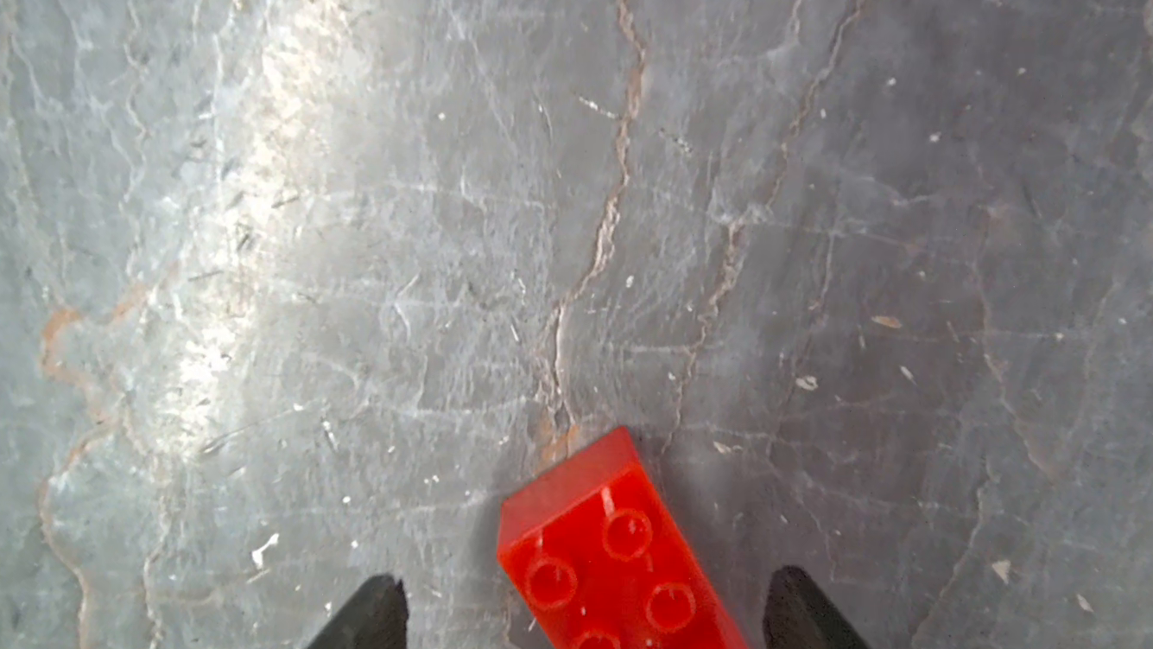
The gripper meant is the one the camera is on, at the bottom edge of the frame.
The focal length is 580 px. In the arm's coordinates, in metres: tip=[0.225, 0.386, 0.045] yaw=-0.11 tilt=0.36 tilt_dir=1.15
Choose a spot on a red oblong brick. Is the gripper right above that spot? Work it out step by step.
Red oblong brick: pixel (639, 615)
Where the gripper would land: (581, 605)
Offset right in the picture ≈ 0.010 m
Offset up in the picture ≈ -0.002 m
Picture right, in the arm's axes = (cos(yaw), sin(yaw)) = (cos(-0.11), sin(-0.11)) = (0.994, -0.110)
Picture up, in the arm's axes = (-sin(yaw), cos(yaw)) = (0.110, 0.994)
Move = offset right × picture right + offset up × picture up = 0.010 × (0.994, -0.110) + (-0.002) × (0.110, 0.994) = (0.010, -0.003) m
Goal = tip + move = (0.225, 0.386) + (0.010, -0.003) = (0.235, 0.383) m
Distance to move = √(0.010² + (-0.003)²) = 0.010 m
Lined up (within 0.02 m)? 0.010 < 0.02, so yes
